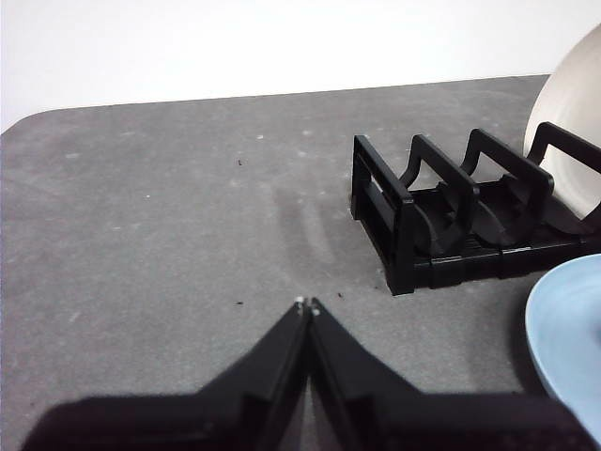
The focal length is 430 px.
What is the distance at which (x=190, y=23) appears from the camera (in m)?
0.678

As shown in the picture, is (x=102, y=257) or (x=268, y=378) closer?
(x=268, y=378)

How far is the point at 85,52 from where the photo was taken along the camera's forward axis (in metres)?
0.676

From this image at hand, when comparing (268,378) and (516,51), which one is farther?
(516,51)

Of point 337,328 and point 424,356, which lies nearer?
point 337,328

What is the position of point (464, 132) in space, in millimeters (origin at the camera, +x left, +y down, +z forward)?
(-212, -127, 579)

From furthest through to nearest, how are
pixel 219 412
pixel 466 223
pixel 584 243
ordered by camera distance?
pixel 584 243, pixel 466 223, pixel 219 412

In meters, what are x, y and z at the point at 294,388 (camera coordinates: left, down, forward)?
(0.003, 0.038, 0.101)

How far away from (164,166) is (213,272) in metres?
0.221

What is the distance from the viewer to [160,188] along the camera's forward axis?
0.457 metres

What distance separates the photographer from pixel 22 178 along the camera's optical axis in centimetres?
48.6

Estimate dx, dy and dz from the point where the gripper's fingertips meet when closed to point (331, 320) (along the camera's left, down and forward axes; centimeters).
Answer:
(-0.7, -0.2, -1.9)

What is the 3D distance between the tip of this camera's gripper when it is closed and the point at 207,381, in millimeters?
146

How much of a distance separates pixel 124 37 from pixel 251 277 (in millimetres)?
540

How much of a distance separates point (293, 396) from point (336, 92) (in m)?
0.706

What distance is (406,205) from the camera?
272mm

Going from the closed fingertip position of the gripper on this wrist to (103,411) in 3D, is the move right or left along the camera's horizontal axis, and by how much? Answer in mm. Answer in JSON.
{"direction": "left", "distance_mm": 26}

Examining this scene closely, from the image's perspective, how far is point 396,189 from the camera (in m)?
0.283

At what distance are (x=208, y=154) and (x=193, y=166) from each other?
3.7cm

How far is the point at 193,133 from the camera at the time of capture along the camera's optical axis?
59.5 cm

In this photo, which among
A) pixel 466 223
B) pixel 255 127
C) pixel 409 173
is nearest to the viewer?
pixel 466 223

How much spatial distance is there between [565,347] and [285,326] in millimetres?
233

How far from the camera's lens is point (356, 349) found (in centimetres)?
9.6

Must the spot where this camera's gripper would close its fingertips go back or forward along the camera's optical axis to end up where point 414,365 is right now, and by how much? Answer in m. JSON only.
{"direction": "forward", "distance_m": 0.127}

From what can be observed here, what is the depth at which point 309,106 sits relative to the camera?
2.250 ft

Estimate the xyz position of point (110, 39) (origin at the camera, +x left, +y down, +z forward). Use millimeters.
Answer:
(309, -292, 673)

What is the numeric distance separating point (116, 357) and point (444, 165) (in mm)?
261
